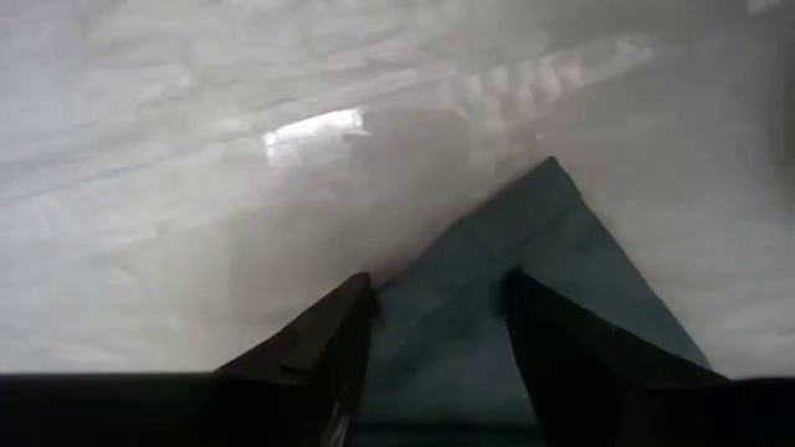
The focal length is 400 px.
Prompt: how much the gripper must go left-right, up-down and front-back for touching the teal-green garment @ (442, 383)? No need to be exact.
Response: 2 millimetres right, 25 millimetres down and 6 millimetres back

